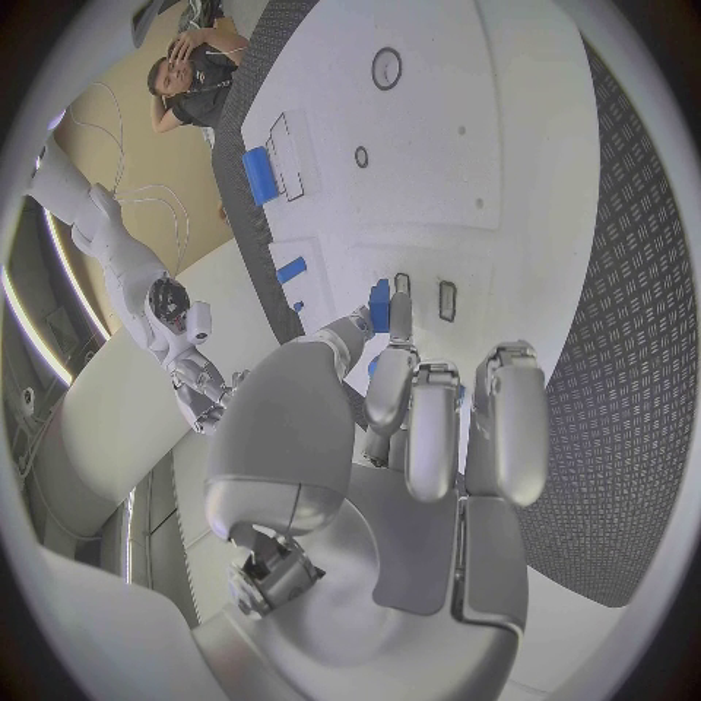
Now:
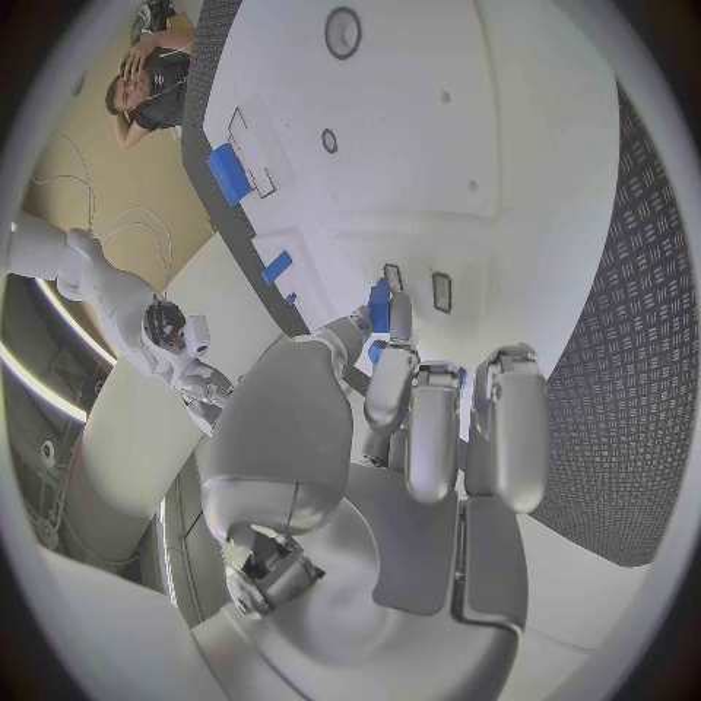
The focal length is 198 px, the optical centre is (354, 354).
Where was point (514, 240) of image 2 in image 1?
[512, 251]
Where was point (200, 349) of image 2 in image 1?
[200, 336]
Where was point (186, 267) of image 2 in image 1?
[195, 265]
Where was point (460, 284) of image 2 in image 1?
[464, 292]
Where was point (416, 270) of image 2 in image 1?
[425, 279]
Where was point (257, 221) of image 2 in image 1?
[278, 226]
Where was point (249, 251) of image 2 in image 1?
[261, 258]
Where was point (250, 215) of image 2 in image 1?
[271, 220]
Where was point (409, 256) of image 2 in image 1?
[420, 266]
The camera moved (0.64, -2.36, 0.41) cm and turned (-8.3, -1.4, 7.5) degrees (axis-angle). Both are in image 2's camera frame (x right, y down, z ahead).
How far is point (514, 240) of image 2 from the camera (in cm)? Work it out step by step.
Same point in image 1: (512, 251)
Lens distortion: too large to triangulate
Depth by eye ≈ 6.4 cm
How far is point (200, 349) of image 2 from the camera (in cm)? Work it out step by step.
Same point in image 1: (200, 336)
Lens distortion: too large to triangulate
Depth by eye ≈ 25.6 cm
